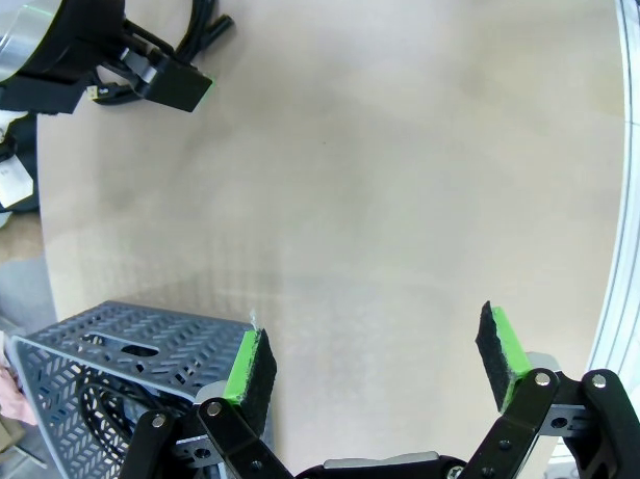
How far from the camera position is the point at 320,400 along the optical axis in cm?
33.6

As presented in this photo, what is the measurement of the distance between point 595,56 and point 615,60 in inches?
0.86

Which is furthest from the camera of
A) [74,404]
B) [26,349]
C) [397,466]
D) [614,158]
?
[74,404]

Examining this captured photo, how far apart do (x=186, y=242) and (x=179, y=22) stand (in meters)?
0.204

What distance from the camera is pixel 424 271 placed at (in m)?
0.292

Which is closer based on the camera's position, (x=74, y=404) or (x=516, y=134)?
(x=516, y=134)

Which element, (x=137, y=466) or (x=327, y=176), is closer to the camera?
(x=137, y=466)

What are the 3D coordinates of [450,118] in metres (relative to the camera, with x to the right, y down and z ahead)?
(0.098, -0.091, 0.263)

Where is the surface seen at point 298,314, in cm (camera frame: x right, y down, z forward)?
(-1.9, 6.5, 32.1)

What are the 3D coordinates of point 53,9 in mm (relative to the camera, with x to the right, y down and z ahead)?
(-126, -109, 121)

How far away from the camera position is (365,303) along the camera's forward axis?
0.307 m

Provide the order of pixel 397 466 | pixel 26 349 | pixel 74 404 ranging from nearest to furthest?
1. pixel 397 466
2. pixel 26 349
3. pixel 74 404

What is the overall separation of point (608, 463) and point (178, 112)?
0.355m

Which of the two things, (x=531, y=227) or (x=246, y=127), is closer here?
(x=531, y=227)

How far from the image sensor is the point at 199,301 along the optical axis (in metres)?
0.339

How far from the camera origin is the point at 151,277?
0.346 meters

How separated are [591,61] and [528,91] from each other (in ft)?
0.235

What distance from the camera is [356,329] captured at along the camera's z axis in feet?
1.029

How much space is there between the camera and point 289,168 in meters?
0.296

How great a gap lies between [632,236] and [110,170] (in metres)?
1.303

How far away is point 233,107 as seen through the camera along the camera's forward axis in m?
0.294

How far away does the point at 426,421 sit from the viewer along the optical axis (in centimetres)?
32.0

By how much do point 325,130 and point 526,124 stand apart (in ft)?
0.517
